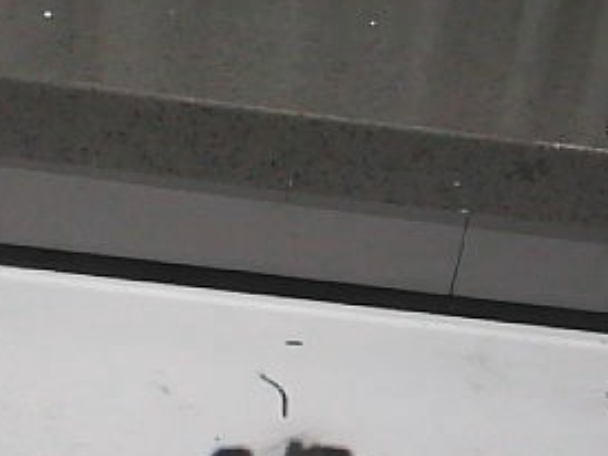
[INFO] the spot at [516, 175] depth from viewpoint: 20.3 inches
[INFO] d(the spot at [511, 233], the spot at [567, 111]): 3.0 inches
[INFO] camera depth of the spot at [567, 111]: 22.2 inches
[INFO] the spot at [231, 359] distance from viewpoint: 19.0 inches
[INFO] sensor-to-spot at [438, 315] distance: 21.7 inches
